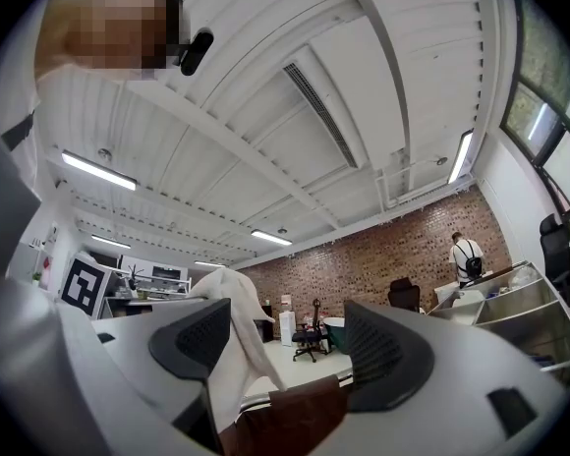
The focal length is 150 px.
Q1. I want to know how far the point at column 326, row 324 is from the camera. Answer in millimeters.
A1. about 2701 mm

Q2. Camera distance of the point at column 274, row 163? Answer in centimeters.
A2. about 195.3 cm

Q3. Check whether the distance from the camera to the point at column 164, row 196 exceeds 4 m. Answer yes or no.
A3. no

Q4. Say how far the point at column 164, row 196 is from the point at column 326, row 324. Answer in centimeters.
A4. about 397.8 cm

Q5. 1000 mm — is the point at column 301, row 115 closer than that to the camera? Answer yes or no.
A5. no

